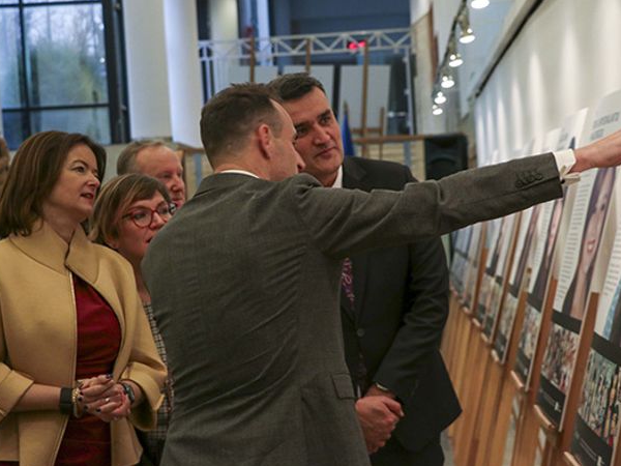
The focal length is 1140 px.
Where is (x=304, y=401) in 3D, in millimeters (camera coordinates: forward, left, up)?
(2320, 12, -344)

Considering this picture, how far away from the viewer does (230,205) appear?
93.0 inches

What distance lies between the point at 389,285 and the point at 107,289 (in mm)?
822

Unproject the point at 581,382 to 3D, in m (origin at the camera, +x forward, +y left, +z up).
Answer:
(3.55, -0.85, -0.47)

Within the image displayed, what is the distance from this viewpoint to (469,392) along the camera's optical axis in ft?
23.9

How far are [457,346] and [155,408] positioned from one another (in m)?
6.15

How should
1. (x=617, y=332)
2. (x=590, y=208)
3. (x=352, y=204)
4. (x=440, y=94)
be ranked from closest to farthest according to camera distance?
1. (x=352, y=204)
2. (x=617, y=332)
3. (x=590, y=208)
4. (x=440, y=94)

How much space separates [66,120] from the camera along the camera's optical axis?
73.3 ft

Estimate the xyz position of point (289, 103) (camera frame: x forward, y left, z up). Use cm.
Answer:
(316, 6, 36)

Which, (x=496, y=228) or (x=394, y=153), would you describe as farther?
(x=394, y=153)

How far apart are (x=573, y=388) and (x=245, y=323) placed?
1544 mm

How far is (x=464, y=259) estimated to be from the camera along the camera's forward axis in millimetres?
11698

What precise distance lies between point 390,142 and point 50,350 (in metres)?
15.7

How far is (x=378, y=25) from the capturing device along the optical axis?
3137 centimetres

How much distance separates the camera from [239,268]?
232cm

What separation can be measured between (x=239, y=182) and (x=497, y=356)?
365 centimetres

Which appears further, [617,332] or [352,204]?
[617,332]

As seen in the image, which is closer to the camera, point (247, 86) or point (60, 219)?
point (247, 86)

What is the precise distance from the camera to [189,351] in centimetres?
238

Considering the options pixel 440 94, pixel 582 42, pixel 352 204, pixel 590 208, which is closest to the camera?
pixel 352 204

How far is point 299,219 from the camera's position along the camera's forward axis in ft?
7.50

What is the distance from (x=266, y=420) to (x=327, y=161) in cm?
106

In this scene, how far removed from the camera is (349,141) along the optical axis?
1203 centimetres
